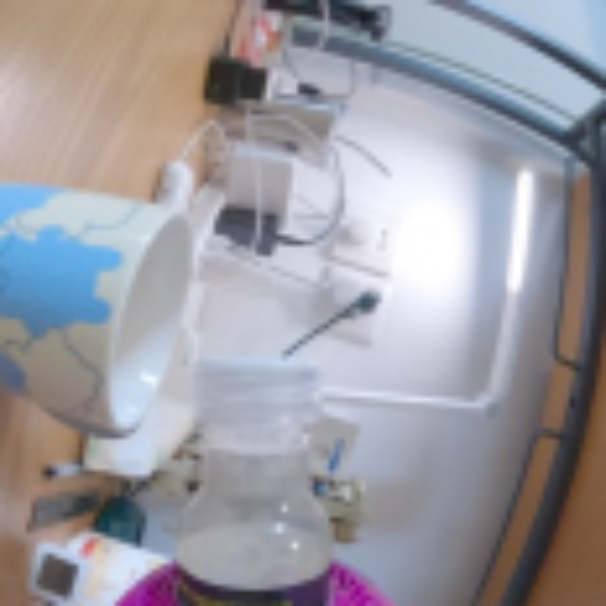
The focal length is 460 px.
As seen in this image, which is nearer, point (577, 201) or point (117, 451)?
point (117, 451)

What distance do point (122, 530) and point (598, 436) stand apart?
1.792 ft

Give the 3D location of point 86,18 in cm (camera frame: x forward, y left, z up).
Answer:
(17.1, 9.8, 14.6)

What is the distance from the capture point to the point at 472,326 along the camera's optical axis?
604mm

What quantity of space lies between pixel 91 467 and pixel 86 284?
0.242 m

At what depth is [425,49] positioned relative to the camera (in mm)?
661

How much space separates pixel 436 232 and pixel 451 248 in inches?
1.21

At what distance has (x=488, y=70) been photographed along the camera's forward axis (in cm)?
68.3

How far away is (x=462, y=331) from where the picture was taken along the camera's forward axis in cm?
60.2

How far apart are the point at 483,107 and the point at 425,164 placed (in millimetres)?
161

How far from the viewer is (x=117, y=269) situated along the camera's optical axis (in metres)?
0.120

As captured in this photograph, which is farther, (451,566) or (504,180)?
(504,180)

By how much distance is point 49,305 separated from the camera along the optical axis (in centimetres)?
11.6

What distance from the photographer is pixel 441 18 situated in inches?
26.93

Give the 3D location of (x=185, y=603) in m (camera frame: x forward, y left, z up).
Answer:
(0.096, 0.029, -0.077)

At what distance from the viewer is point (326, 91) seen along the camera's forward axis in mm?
645

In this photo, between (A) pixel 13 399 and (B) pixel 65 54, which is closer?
(B) pixel 65 54
